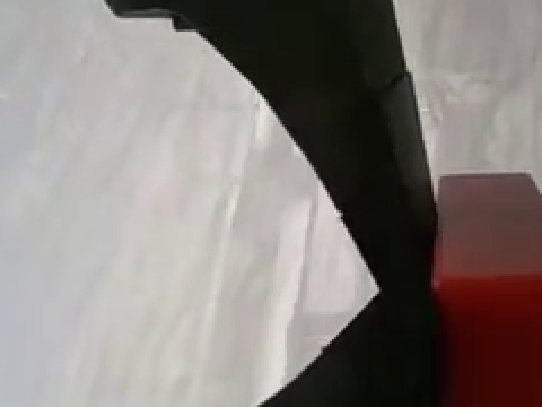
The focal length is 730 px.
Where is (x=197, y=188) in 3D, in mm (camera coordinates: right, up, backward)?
(-24, 5, -265)

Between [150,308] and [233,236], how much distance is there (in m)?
0.03

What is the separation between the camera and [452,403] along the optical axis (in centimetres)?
9.2

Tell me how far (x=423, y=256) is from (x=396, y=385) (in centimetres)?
4.4

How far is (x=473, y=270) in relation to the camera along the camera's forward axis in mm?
91

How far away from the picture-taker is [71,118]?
0.959 feet

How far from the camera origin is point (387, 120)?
0.10 metres

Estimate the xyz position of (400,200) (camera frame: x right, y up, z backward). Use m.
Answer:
(0.019, 0.000, -0.107)

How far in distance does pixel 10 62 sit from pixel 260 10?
9.50 inches

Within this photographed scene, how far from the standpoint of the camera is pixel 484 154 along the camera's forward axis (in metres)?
0.24

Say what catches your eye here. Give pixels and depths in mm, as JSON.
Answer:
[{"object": "red block", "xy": [506, 324], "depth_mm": 88}]

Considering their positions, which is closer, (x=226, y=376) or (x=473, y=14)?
(x=226, y=376)

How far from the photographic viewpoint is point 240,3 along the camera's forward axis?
0.311 feet

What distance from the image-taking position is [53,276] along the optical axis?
0.26 m

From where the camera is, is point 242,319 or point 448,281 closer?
point 448,281

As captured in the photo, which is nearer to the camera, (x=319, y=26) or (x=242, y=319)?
(x=319, y=26)

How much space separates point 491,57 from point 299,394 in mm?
218

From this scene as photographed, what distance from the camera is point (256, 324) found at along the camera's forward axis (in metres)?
0.24
